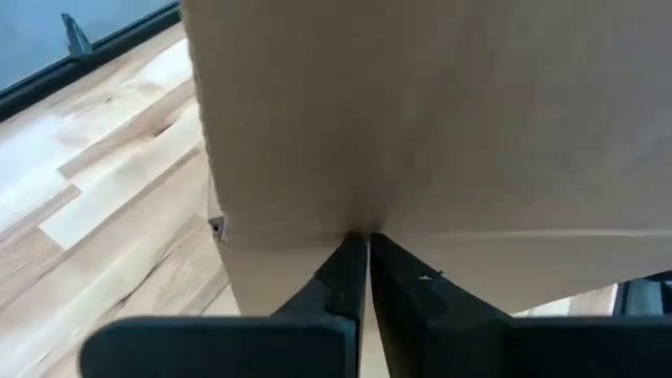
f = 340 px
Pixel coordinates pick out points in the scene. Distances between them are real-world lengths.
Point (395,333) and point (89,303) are 36.2 centimetres apart.
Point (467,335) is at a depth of 4.4 centimetres.
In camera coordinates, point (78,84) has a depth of 43.9 centimetres.
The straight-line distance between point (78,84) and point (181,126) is 14.7 centimetres.
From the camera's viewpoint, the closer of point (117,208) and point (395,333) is point (395,333).
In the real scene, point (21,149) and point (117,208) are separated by 13.6 centimetres, point to point.
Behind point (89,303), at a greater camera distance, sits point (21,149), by 5.9 centimetres.
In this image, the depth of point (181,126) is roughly 43.7 centimetres.
